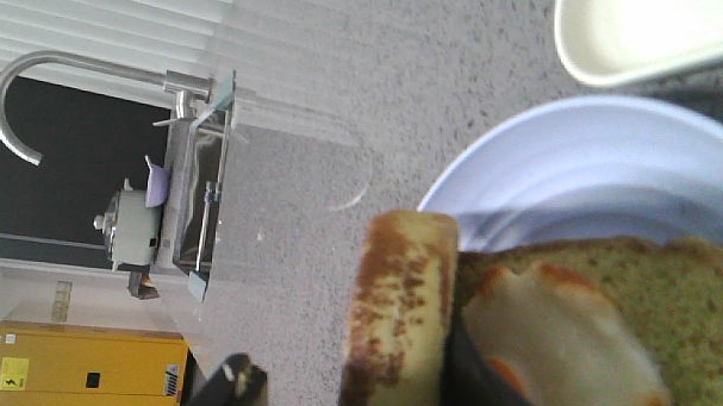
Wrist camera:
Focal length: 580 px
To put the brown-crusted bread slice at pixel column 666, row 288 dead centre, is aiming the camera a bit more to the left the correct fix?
no
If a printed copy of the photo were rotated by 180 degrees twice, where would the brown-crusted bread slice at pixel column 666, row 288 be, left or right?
right
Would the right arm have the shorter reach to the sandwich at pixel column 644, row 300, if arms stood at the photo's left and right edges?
yes
